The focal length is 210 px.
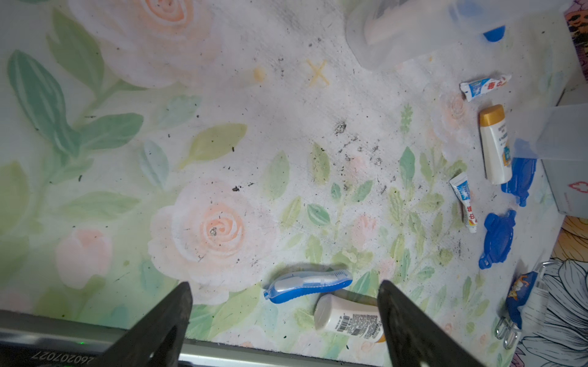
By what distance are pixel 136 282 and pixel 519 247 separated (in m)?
0.70

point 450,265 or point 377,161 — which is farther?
point 450,265

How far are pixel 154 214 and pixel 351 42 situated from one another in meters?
0.25

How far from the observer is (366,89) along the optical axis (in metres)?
0.24

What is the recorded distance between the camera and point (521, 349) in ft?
1.80

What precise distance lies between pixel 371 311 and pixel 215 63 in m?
0.31

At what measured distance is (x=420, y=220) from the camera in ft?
1.00

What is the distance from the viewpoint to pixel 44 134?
13.8 cm

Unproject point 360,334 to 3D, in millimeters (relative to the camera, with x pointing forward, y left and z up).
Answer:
(247, -88, -177)

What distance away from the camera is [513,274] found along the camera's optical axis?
460 mm

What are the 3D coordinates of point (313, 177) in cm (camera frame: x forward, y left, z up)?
(22.4, -2.8, 0.0)

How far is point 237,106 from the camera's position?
184 mm

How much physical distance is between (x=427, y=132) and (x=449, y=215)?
0.14m

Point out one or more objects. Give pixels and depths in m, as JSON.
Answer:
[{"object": "blue toothbrush", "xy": [308, 284], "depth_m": 0.222}]

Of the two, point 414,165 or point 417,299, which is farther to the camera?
point 417,299

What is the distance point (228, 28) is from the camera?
0.572 ft

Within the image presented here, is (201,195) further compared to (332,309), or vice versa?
(332,309)

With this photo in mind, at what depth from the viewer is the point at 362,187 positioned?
253 mm
